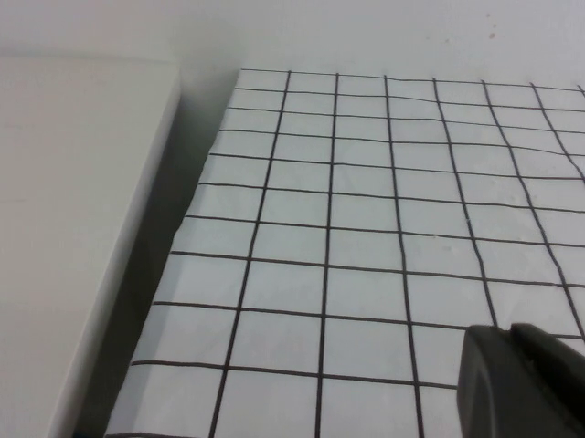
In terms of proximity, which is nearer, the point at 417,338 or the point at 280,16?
the point at 417,338

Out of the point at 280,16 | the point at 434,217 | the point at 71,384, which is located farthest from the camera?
the point at 280,16

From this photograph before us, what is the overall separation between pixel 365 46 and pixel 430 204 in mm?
221

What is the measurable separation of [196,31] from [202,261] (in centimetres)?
29.6

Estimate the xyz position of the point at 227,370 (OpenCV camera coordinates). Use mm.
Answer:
(-33, 78, 296)

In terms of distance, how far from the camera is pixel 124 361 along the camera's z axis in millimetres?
346

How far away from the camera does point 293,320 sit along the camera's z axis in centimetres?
32.4

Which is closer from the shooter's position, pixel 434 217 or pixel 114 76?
pixel 434 217

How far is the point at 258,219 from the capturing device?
0.395 m

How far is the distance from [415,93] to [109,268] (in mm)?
348

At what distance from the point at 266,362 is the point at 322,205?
0.145 metres

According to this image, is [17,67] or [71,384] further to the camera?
[17,67]

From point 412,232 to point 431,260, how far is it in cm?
3.0

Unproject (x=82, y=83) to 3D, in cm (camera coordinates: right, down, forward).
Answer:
(-20.1, -14.0, 54.3)

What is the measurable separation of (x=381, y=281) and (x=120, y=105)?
30.7cm

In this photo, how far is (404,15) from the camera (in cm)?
53.6

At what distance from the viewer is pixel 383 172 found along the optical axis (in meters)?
0.444

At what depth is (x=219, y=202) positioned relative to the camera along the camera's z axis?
40.9 cm

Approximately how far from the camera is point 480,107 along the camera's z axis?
531mm

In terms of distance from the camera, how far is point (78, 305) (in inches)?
12.93

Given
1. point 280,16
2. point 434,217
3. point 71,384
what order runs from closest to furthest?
point 71,384 < point 434,217 < point 280,16

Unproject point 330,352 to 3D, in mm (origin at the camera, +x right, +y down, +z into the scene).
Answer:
(23, 70, 307)

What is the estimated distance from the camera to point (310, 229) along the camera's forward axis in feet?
1.269
